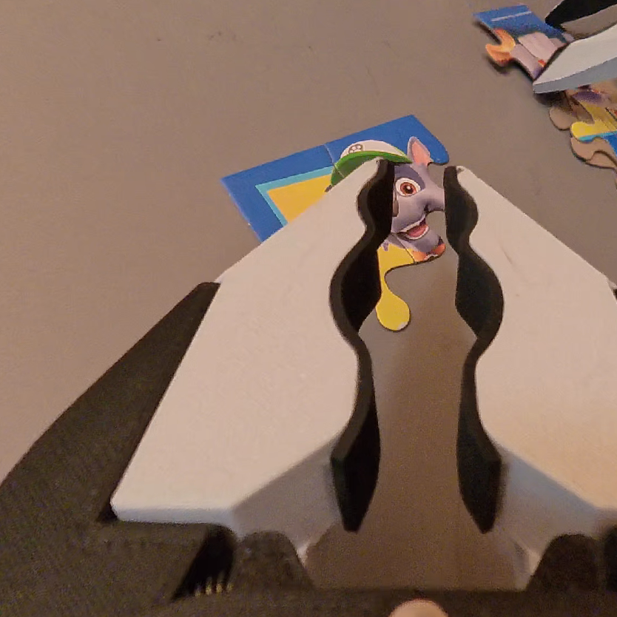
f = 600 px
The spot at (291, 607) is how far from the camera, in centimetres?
5.7
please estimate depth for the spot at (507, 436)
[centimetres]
7.1
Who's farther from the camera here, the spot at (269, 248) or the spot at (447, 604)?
spot at (269, 248)
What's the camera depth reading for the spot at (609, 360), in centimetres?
7.7
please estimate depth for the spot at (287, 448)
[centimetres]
7.5
